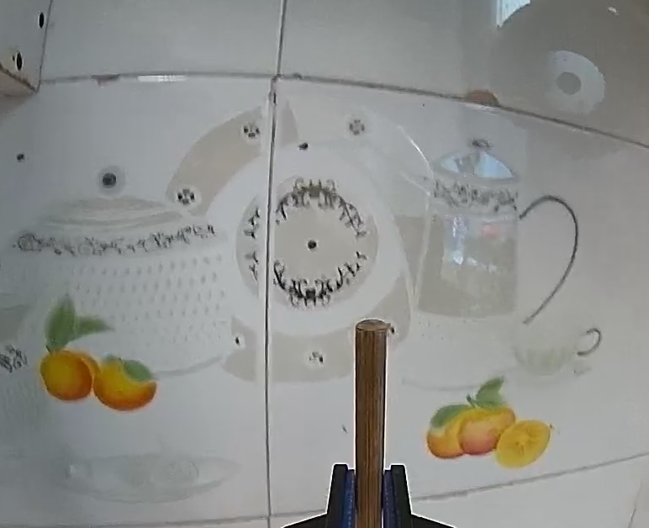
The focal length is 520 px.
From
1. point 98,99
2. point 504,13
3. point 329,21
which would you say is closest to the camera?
point 98,99

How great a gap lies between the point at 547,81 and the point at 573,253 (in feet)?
0.37

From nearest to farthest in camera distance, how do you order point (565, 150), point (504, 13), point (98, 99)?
1. point (98, 99)
2. point (504, 13)
3. point (565, 150)

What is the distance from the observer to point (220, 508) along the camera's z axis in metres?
0.28

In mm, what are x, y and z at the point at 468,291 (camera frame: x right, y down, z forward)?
(84, 15, 296)

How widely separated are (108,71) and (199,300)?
129 millimetres

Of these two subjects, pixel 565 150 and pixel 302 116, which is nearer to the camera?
pixel 302 116

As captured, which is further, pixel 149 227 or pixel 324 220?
pixel 324 220

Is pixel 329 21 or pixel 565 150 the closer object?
pixel 329 21

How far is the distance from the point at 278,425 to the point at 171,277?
0.331ft

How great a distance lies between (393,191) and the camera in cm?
27.6

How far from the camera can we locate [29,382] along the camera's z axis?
0.798 ft

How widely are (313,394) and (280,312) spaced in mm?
51

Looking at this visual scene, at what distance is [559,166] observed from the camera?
0.30m

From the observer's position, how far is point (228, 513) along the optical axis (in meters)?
0.28

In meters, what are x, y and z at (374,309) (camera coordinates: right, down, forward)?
(0.027, 0.025, 0.283)

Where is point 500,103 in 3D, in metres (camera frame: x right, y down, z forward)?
(0.100, -0.097, 0.284)

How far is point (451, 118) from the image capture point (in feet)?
0.91

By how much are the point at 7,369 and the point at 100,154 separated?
0.12 metres

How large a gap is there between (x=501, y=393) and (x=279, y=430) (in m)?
0.14

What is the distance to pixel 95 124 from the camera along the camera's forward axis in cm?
23.6

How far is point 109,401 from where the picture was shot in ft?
0.84

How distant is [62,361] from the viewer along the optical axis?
246 millimetres
